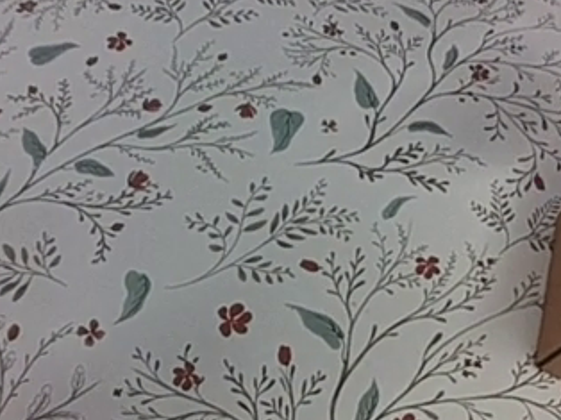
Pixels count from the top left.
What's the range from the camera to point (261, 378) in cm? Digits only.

27.2

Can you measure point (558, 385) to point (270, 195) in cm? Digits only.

18.2

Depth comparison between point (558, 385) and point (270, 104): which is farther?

point (270, 104)

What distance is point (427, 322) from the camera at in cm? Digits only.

29.6

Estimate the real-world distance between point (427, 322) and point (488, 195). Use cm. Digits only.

9.3

